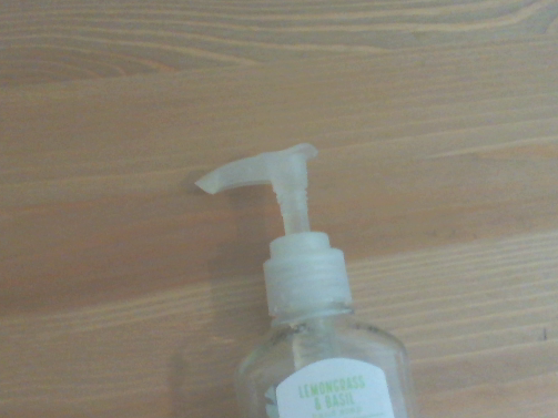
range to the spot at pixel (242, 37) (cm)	27
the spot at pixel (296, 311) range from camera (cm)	21
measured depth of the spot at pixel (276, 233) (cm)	25
